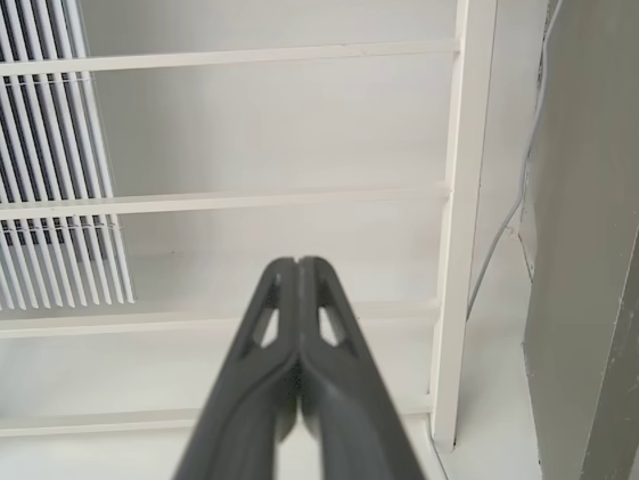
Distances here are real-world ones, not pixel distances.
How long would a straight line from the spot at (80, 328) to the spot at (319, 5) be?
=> About 26in.
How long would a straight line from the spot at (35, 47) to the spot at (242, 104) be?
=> About 13in.
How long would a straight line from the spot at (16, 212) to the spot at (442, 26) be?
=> About 30in.
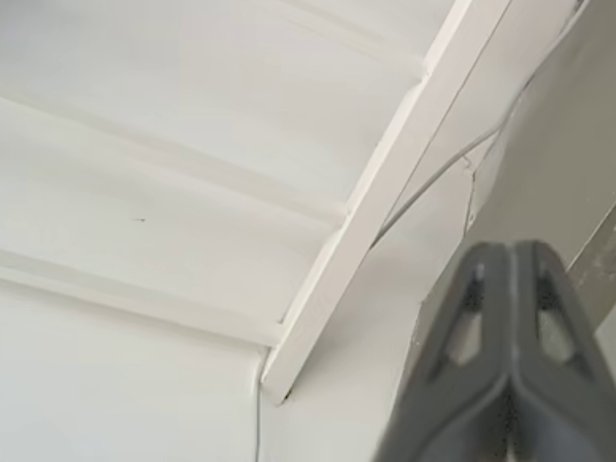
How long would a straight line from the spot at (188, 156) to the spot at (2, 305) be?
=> About 11in.
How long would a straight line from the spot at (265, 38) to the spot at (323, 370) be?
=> About 17in.
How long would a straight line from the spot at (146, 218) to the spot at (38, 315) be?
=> About 6in.
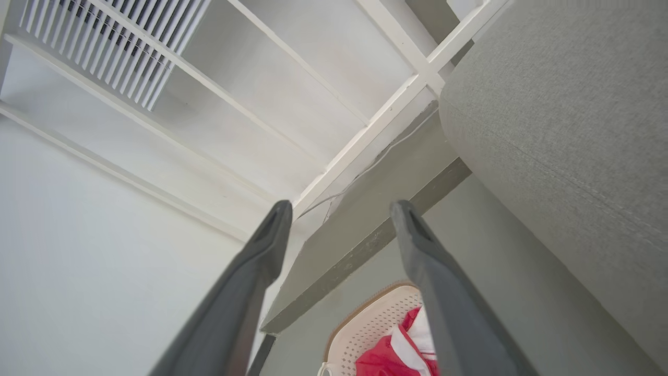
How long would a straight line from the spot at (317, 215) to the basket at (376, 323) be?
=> About 24in.
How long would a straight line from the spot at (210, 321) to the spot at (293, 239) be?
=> About 40in.
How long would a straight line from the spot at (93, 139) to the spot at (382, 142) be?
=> About 38in.
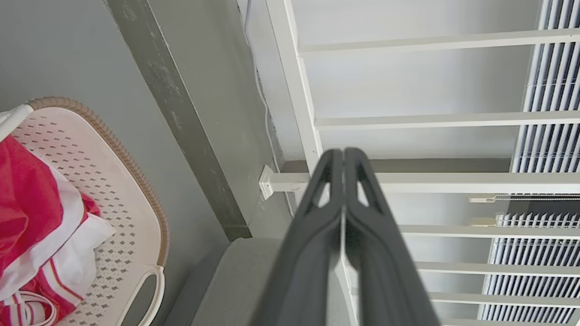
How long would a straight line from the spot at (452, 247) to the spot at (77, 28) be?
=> About 49in.
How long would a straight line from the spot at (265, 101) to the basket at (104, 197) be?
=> About 25in.
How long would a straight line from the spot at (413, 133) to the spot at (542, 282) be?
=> About 27in.
